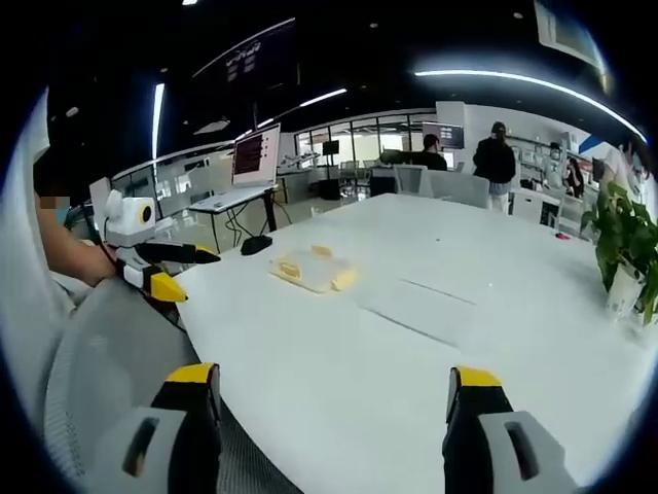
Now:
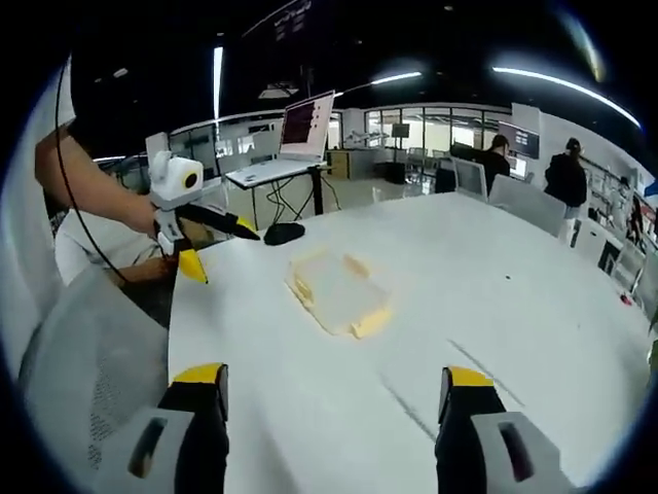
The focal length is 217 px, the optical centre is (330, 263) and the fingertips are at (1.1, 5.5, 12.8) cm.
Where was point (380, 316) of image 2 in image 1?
[350, 274]
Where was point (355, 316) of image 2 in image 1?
[332, 276]
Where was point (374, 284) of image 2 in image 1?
[339, 259]
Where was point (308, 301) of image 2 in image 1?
[296, 277]
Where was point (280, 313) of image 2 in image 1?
[275, 291]
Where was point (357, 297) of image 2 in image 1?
[330, 268]
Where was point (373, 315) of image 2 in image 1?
[345, 273]
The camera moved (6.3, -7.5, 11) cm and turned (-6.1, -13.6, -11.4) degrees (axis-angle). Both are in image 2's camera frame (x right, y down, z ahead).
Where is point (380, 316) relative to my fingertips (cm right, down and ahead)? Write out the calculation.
Same point in image 1: (350, 274)
Lens distortion: small
Corrected for the turn = (350, 274) rotated by (6.1, 13.6, 11.4) degrees = (403, 260)
Parallax in y = 260 - 316 = -56 px
Pixels from centre = 260 - 263 = -3 px
Depth = (focal length * move down - pixels from centre * move ahead) / parallax = (217 * (-7.5) - (-3) * 11) / (-56) = (-1627.5 - (-33)) / (-56) = -1594.5 / (-56) = 28.5 cm
Right of the camera ~ 6.9 cm
Down from the camera ~ 7.3 cm
Offset = (right, down, depth) - fingertips = (6.9, 7.3, 28.5) - (1.1, 5.5, 12.8) = (5.8, 1.8, 15.7) cm
Is that point where the fingertips would close? no
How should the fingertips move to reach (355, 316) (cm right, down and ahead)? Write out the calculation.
Same point in image 1: (332, 276)
Lens distortion: small
Corrected for the turn = (332, 276) rotated by (6.1, 13.6, 11.4) degrees = (384, 258)
Parallax in y = 258 - 316 = -58 px
Pixels from centre = 258 - 263 = -5 px
Depth = (focal length * move down - pixels from centre * move ahead) / parallax = (217 * (-7.5) - (-5) * 11) / (-58) = (-1627.5 - (-55)) / (-58) = -1572.5 / (-58) = 27.1 cm
Right of the camera ~ 3.2 cm
Down from the camera ~ 6.8 cm
Offset = (right, down, depth) - fingertips = (3.2, 6.8, 27.1) - (1.1, 5.5, 12.8) = (2.1, 1.3, 14.3) cm
Is that point where the fingertips would close? no
